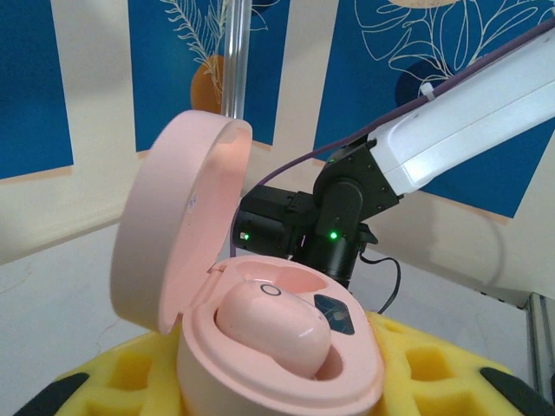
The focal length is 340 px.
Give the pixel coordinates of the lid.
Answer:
(178,225)

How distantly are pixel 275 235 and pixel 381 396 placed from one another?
10.85 inches

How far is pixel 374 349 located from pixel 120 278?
0.048 m

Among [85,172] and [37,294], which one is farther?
[85,172]

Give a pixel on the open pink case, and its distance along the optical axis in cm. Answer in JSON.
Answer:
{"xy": [277, 365], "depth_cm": 5.5}

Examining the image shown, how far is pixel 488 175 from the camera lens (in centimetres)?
61.5

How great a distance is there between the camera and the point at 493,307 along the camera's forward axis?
0.576 m

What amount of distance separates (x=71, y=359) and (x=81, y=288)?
0.130m

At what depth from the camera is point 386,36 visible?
0.642 meters

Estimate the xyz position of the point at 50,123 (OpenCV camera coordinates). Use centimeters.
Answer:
(-36.1, -13.1, 53.5)

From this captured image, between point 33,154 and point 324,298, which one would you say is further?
point 33,154

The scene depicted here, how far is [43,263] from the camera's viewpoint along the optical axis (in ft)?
1.741

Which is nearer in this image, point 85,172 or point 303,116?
point 85,172

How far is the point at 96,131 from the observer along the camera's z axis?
60.3cm

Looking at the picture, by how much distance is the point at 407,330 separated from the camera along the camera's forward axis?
76 mm

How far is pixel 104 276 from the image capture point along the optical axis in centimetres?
52.4

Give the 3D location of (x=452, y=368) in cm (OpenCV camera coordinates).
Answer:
(3.2, 3.0, 6.2)

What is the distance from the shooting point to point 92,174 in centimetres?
62.2

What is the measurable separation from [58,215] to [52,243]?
0.053 m
